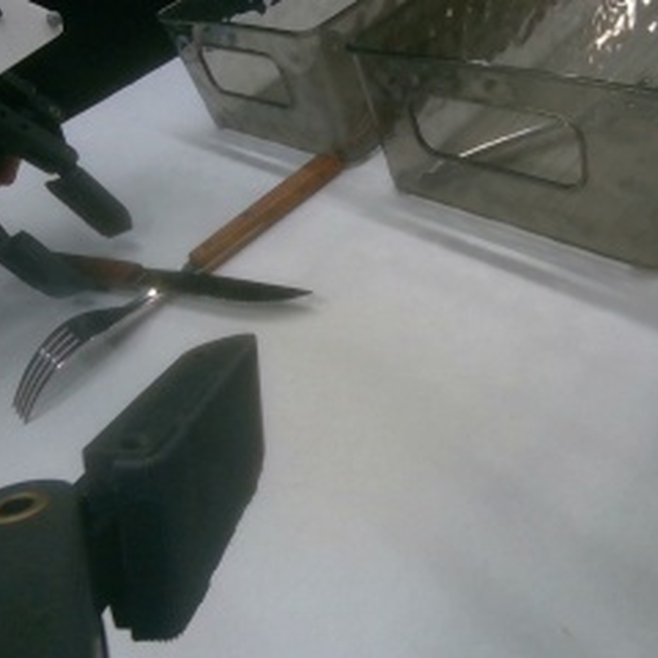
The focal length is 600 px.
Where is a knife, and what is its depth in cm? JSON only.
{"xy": [113, 275], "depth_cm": 30.3}
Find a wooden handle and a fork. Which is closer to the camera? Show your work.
Wooden handle: at (319, 171), depth ≈ 32.8 cm
Fork: at (94, 322), depth ≈ 27.5 cm
Comparison: 27.5 < 32.8
Closer to the camera: fork
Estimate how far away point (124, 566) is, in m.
0.066
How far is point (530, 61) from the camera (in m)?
0.362
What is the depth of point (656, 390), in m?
0.199
